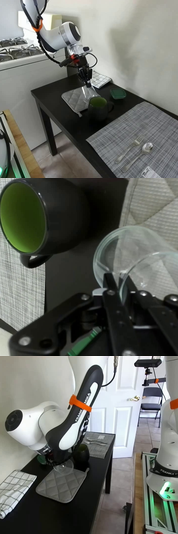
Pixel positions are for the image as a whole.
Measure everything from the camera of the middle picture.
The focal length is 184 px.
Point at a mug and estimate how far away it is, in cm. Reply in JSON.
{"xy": [55, 217], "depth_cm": 20.4}
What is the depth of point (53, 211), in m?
0.20
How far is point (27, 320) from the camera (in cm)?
45.9
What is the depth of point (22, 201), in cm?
23.9
